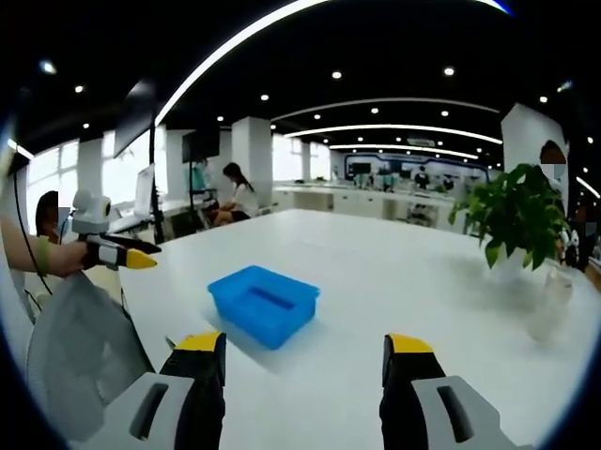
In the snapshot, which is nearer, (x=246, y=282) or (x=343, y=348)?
(x=343, y=348)

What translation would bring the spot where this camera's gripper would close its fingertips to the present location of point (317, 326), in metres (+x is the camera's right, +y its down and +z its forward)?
(0.020, 0.081, 0.180)

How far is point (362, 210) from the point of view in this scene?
272.9cm

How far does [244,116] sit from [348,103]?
7.731 ft

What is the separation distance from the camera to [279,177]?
5410 mm

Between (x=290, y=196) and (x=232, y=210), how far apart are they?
137.8 cm

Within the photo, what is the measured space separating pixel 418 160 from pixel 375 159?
4.205 feet

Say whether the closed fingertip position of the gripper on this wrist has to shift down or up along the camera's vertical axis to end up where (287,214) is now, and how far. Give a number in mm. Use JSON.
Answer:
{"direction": "up", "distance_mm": 226}

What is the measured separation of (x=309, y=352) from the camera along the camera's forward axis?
0.252 metres

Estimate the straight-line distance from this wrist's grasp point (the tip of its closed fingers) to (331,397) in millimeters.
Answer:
137

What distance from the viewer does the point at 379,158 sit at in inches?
199.69

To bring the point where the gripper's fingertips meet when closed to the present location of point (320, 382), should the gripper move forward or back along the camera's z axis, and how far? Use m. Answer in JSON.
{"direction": "forward", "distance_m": 0.076}

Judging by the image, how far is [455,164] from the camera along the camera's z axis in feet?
12.568

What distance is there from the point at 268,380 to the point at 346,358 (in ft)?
0.361

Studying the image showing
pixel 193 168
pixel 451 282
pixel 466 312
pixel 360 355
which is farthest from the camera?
pixel 193 168

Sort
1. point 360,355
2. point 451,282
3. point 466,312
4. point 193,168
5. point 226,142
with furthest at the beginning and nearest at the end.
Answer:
point 226,142, point 193,168, point 451,282, point 466,312, point 360,355

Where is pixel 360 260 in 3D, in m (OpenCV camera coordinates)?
(0.166, 0.058, 0.559)

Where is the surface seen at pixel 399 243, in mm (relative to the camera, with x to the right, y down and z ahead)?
(371, 12, 701)

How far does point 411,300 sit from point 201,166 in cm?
205.4

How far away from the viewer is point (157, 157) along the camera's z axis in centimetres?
311.3

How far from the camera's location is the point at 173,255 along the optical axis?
581 millimetres

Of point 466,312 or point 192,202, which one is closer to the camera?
point 466,312

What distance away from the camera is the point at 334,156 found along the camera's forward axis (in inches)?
216.57

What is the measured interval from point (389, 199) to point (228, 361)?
288.6 centimetres

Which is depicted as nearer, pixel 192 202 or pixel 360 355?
pixel 360 355

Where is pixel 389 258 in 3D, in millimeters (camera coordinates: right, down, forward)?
(265, 55, 569)

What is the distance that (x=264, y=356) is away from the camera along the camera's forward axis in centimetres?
24.1
